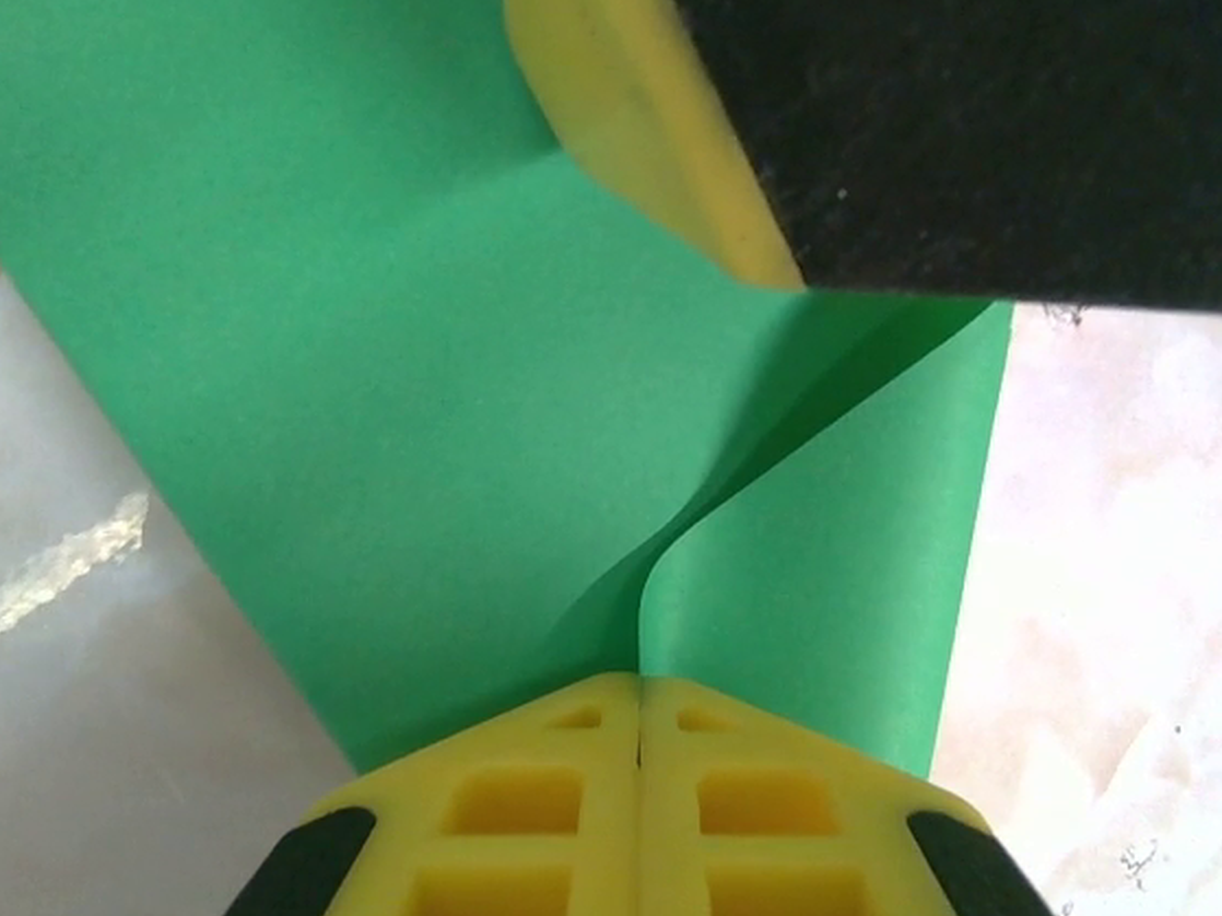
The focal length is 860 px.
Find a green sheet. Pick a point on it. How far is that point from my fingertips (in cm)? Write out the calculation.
Where the fingertips would meet: pixel (642, 719), depth ~ 9.4 cm
Green sheet: pixel (482, 442), depth ~ 9.0 cm
Ahead = object depth - fingertip depth = 9.0 - 9.4 = -0.4 cm
Right of the fingertips ~ -1.7 cm
Down from the fingertips ~ -3.0 cm
Straight-line distance = sqrt(ahead**2 + right**2 + down**2) = sqrt((-0.4)**2 + (-1.7)**2 + (-3.0)**2) = 3.5 cm
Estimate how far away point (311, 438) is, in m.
0.084
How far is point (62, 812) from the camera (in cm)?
7.7
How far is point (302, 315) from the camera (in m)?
0.083
